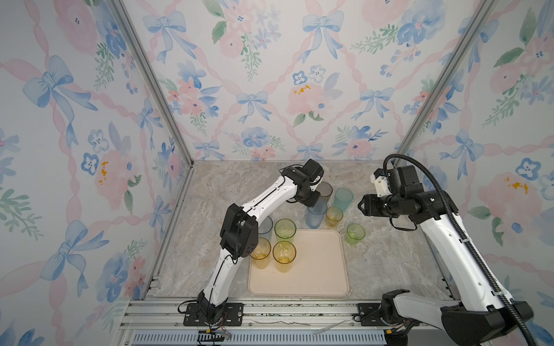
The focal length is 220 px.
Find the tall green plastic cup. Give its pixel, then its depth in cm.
(287, 227), 80.8 cm
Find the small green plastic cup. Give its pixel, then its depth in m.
(355, 232), 0.951 m
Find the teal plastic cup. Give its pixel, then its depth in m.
(343, 196), 0.970 m
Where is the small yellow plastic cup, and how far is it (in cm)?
(334, 214), 100.2 cm
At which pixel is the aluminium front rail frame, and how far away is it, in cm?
(280, 322), 74.4 cm
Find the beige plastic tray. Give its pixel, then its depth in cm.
(320, 268), 86.8 cm
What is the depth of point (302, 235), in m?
0.97
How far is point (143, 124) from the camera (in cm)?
87.6
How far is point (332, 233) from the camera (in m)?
0.96
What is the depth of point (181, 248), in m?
0.92
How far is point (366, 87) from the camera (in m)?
0.96
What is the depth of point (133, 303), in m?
0.79
